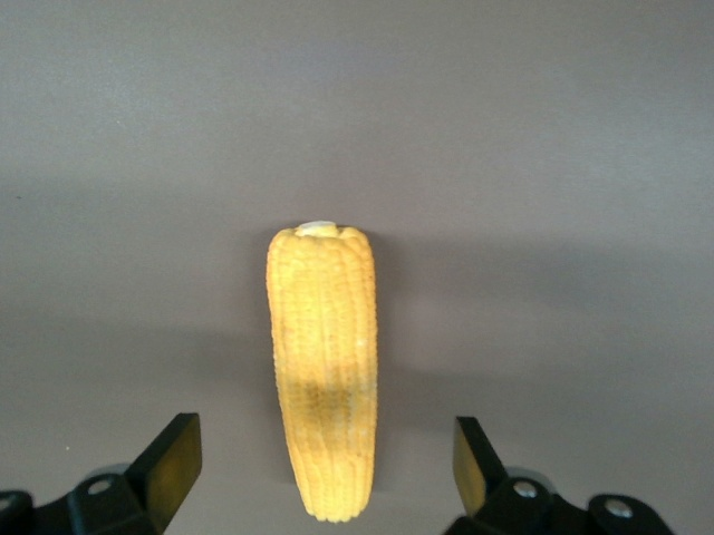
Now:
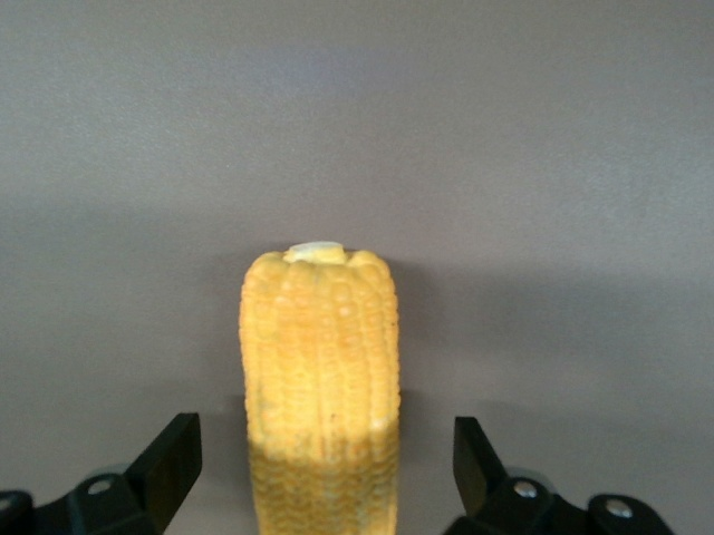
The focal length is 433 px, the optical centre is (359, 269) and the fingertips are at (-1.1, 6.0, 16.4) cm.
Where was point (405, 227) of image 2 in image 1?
[381, 208]
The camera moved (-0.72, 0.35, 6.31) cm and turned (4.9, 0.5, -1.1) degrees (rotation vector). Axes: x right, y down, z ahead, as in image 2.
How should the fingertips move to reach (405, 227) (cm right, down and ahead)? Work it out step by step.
In image 1: (381, 208)
Lens distortion: small
Corrected for the turn = (381, 208) rotated by (-4.9, -0.5, 1.1) degrees = (378, 246)
Disparity in x = 378 − 405 = -27 px
Pixels from centre = 378 − 359 = 19 px
Depth = (focal length × move right − pixels from centre × move ahead) ÷ disparity = (433 × (-0.72) − 19 × 6.31) ÷ (-27) = (-311.76 − 119.89) ÷ (-27) = -431.65 ÷ (-27) = 16.0 cm
Right of the camera = (x − centre x) × depth ÷ focal length = (405 − 359) × 16.0 ÷ 433 = 1.7 cm
Down from the camera = (y − centre y) × depth ÷ focal length = (227 − 269) × 16.0 ÷ 433 = -1.6 cm
Offset = (right, down, depth) − fingertips = (1.7, -1.6, 16.0) − (-1.1, 6.0, 16.4) = (2.8, -7.6, -0.4) cm
Would closing now pinch that exact spot? no
